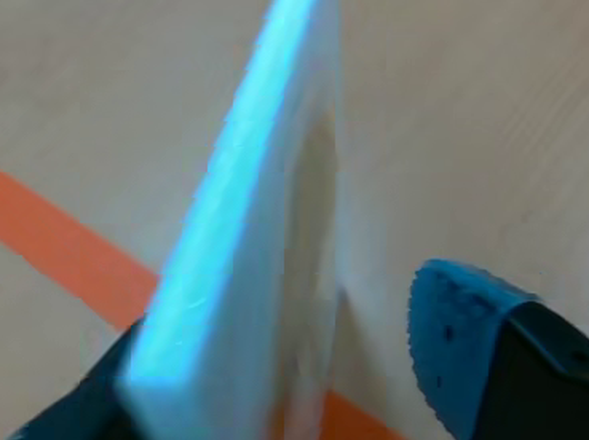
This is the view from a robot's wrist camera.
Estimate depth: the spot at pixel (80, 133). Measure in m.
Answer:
Approx. 0.218 metres
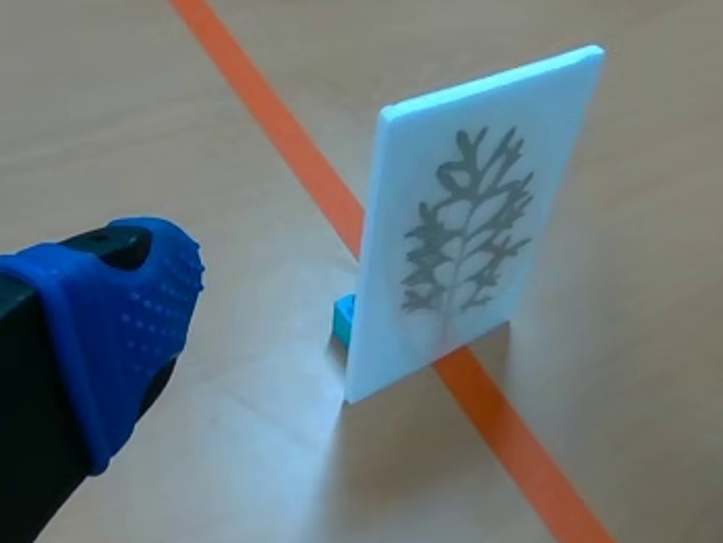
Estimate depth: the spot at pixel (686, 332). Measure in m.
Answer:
Approx. 0.376 metres
